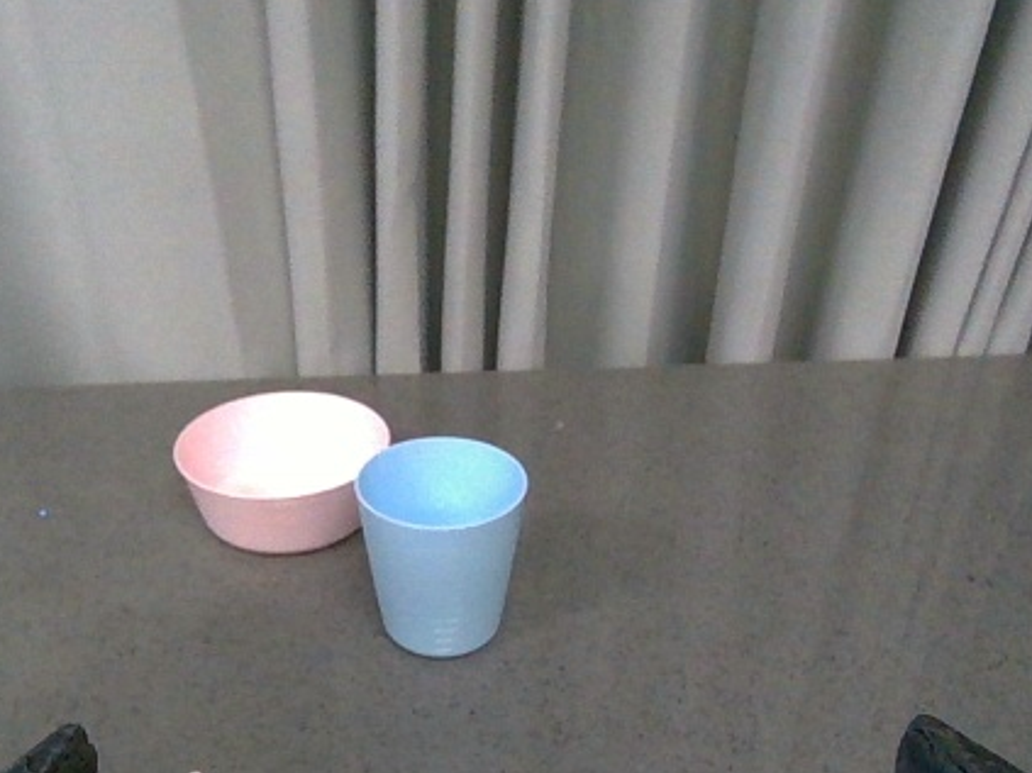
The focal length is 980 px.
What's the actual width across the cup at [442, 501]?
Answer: roughly 6.5 centimeters
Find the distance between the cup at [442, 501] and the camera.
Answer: I'd estimate 46.8 centimeters.
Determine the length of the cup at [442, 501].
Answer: 10.3 centimeters or so.
